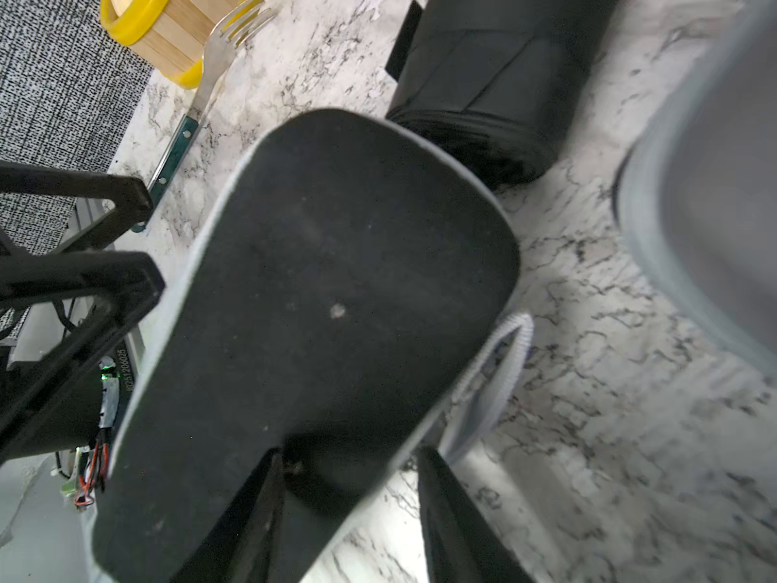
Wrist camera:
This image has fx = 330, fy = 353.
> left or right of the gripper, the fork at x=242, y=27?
left
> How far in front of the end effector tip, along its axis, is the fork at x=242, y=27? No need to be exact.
27 centimetres
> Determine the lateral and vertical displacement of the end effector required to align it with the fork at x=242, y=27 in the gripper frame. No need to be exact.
9 centimetres left and 14 centimetres up
